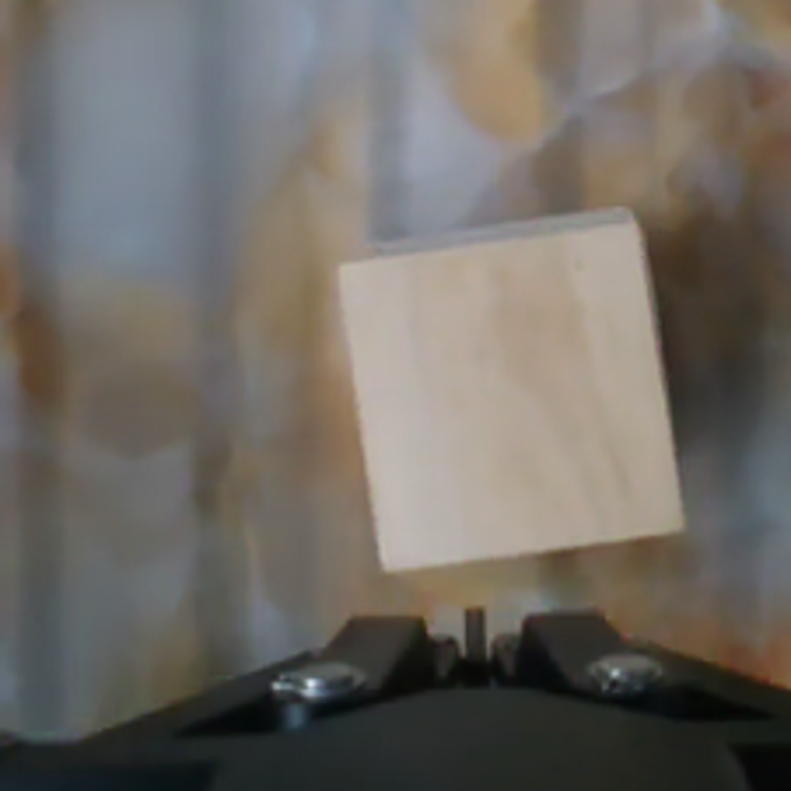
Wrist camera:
Determine whether the cube is narrower than 40 millimeters.

no

How far does the camera sit from the cube?

300 millimeters

